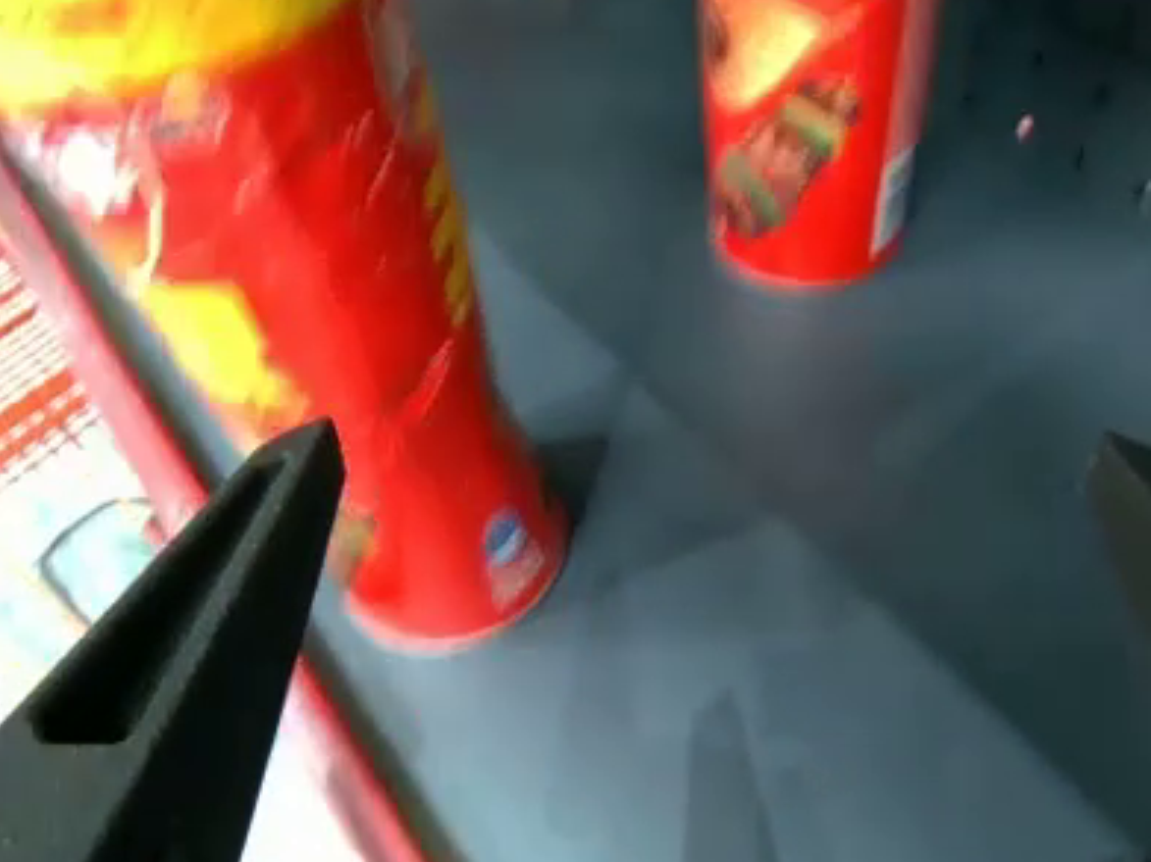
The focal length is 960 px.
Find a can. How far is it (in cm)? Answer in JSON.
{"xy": [816, 19], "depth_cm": 26.1}
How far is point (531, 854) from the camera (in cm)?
23.8
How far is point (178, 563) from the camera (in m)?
0.093
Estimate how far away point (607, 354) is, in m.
0.334
